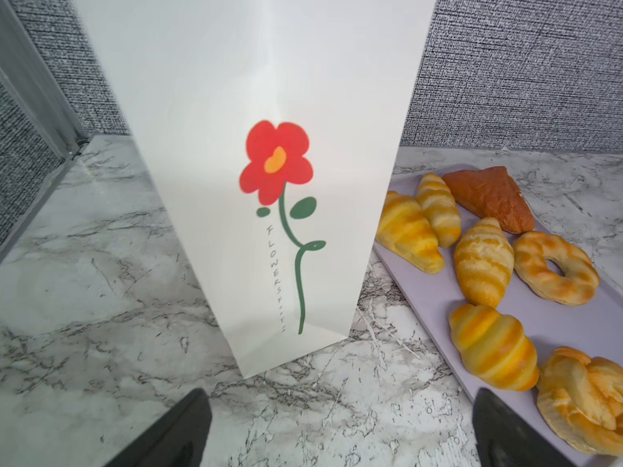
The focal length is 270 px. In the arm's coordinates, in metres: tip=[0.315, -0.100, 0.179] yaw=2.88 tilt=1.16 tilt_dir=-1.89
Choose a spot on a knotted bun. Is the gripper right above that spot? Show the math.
Knotted bun: at (598, 403)
Spot straight below the gripper: (311, 455)
Error right in the picture ≈ 0.245 m
Error up in the picture ≈ 0.029 m
Picture right, in the arm's axes = (cos(yaw), sin(yaw)) = (cos(2.88), sin(2.88)) = (-0.966, 0.259)
Picture up, in the arm's axes = (-sin(yaw), cos(yaw)) = (-0.259, -0.966)
Move = error right × picture right + error up × picture up = 0.245 × (-0.966, 0.259) + 0.029 × (-0.259, -0.966) = (-0.244, 0.035) m
Target = tip + move = (0.315, -0.100) + (-0.244, 0.035) = (0.071, -0.065) m
Distance to move = √((-0.244)² + 0.035²) = 0.246 m
Lined up (within 0.02 m)? 0.246 ≥ 0.02, so no
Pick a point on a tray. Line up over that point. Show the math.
Tray: at (611, 327)
Spot straight below the gripper: (311, 455)
Error right in the picture ≈ 0.364 m
Error up in the picture ≈ 0.118 m
Picture right, in the arm's axes = (cos(yaw), sin(yaw)) = (cos(2.88), sin(2.88)) = (-0.966, 0.259)
Picture up, in the arm's axes = (-sin(yaw), cos(yaw)) = (-0.259, -0.966)
Move = error right × picture right + error up × picture up = 0.364 × (-0.966, 0.259) + 0.118 × (-0.259, -0.966) = (-0.382, -0.020) m
Target = tip + move = (0.315, -0.100) + (-0.382, -0.020) = (-0.067, -0.120) m
Distance to move = √((-0.382)² + (-0.020)²) = 0.383 m
Lined up before the move (within 0.02 m)? 0.383 ≥ 0.02, so no
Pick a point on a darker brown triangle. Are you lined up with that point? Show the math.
Darker brown triangle: at (488, 201)
Spot straight below the gripper: (311, 455)
Error right in the picture ≈ 0.246 m
Error up in the picture ≈ 0.281 m
Picture right, in the arm's axes = (cos(yaw), sin(yaw)) = (cos(2.88), sin(2.88)) = (-0.966, 0.259)
Picture up, in the arm's axes = (-sin(yaw), cos(yaw)) = (-0.259, -0.966)
Move = error right × picture right + error up × picture up = 0.246 × (-0.966, 0.259) + 0.281 × (-0.259, -0.966) = (-0.310, -0.208) m
Target = tip + move = (0.315, -0.100) + (-0.310, -0.208) = (0.005, -0.308) m
Distance to move = √((-0.310)² + (-0.208)²) = 0.373 m
Lined up (within 0.02 m)? 0.373 ≥ 0.02, so no
